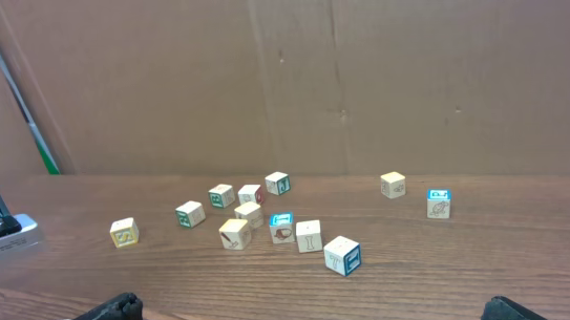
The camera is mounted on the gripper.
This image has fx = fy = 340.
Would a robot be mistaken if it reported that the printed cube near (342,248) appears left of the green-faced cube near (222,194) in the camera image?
Yes
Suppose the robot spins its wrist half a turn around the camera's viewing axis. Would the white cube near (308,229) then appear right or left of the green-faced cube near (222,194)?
Left
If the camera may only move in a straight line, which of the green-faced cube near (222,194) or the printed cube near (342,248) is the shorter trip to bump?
The printed cube
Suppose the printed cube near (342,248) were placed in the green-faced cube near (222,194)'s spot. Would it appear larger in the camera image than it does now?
No
